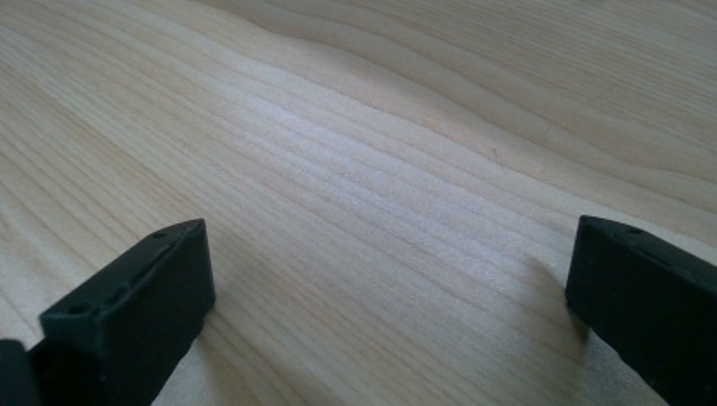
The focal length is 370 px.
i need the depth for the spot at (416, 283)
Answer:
9.8 cm
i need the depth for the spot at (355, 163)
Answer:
11.5 cm
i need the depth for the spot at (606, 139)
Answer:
12.0 cm
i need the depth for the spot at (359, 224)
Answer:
10.6 cm
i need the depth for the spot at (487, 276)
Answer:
9.9 cm
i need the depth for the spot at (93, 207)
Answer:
10.8 cm
